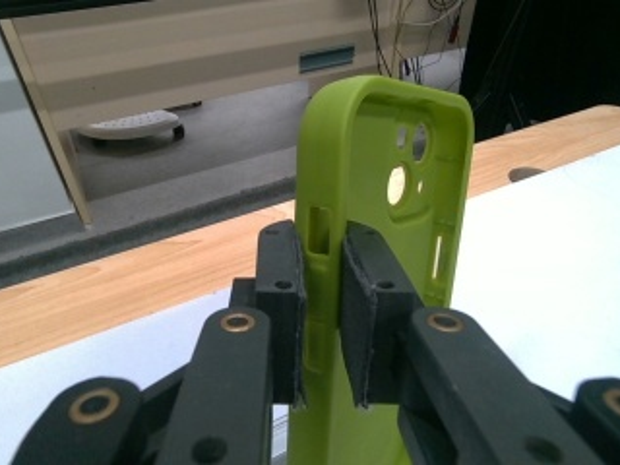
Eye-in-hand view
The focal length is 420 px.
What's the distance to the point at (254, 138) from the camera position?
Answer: Maybe 1.767 metres.
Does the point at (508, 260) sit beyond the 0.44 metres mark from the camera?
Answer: no
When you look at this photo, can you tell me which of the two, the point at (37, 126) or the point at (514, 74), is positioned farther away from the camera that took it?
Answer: The point at (514, 74) is further.
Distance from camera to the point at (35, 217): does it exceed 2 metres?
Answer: no
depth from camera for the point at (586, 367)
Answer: I'd say 0.256 metres.
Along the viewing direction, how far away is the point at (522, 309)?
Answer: I'd say 0.288 metres.
